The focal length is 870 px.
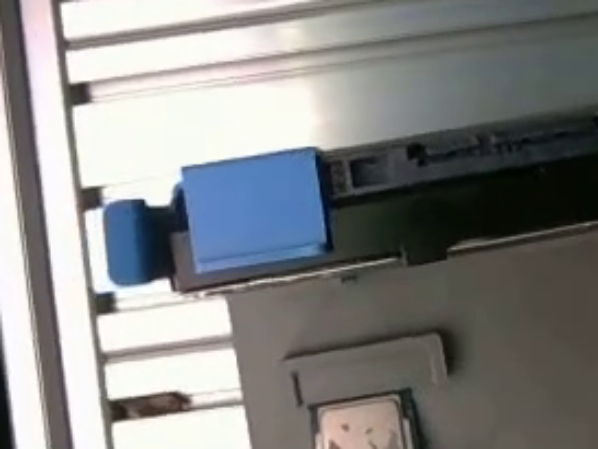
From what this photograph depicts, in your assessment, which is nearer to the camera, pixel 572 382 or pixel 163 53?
pixel 572 382

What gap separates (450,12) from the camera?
319mm

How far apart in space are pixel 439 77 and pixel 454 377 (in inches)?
4.38

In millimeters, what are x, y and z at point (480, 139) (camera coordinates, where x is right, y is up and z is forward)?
(36, 17, 169)

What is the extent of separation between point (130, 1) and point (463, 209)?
8.37 inches

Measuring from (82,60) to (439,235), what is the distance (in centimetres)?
21.5

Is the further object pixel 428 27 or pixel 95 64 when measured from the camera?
pixel 95 64

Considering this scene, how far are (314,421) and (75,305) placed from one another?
0.100 metres

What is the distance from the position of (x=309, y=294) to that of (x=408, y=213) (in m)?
0.156

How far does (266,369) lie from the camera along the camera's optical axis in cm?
32.5

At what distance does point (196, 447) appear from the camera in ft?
1.105

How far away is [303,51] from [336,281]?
87 millimetres

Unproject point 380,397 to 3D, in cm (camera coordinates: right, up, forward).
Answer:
(3.0, -6.2, 31.6)

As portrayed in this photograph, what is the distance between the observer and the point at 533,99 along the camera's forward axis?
0.315 m

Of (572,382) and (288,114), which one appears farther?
(288,114)

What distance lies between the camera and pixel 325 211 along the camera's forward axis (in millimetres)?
169

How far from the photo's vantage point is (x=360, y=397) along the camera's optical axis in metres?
0.316

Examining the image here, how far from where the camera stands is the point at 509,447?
312 millimetres

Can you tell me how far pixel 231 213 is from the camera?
17.0 centimetres

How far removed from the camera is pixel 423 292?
31.5 cm

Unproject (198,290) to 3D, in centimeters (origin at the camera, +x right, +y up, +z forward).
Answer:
(-1.9, -1.3, 17.7)
